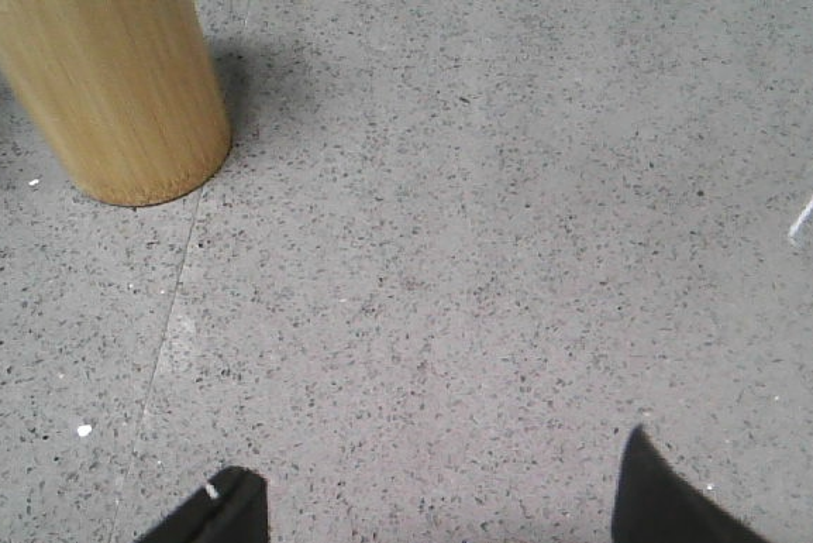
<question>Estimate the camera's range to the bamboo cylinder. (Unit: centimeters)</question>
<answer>Approximately 26.2cm.</answer>
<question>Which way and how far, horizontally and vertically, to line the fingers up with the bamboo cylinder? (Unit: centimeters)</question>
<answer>12.1cm left, 6.5cm up.</answer>
